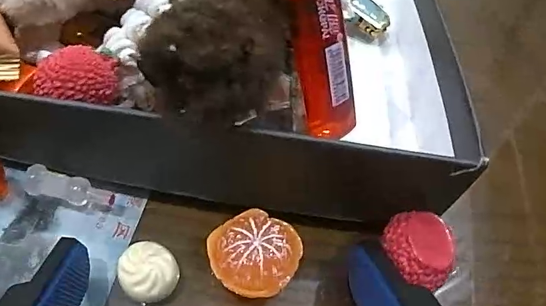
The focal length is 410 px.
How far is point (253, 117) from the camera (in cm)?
9.6
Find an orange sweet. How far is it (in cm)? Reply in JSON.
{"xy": [255, 252], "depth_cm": 10.6}
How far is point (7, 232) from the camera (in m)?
0.131
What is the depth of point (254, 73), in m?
0.091
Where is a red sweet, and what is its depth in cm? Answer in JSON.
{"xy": [418, 247], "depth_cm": 10.1}
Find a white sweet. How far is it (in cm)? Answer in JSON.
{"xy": [148, 269], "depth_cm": 11.4}
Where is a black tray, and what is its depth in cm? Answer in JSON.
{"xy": [117, 147], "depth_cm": 11.6}
